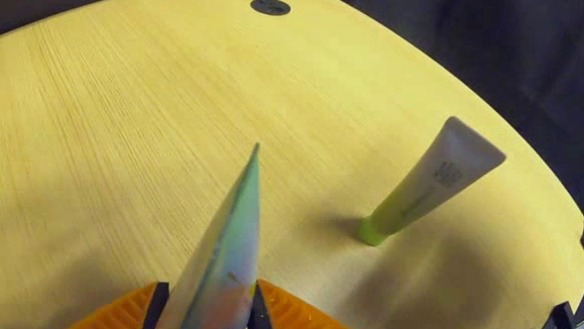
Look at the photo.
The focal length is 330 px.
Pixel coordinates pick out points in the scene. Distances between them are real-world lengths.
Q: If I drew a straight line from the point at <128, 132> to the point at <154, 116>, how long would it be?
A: approx. 2.8 centimeters
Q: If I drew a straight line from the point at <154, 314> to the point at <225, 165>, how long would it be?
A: approx. 14.8 centimeters
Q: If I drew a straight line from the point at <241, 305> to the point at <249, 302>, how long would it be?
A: approx. 0.6 centimeters
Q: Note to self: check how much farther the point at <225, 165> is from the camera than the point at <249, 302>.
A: approx. 12.5 centimeters
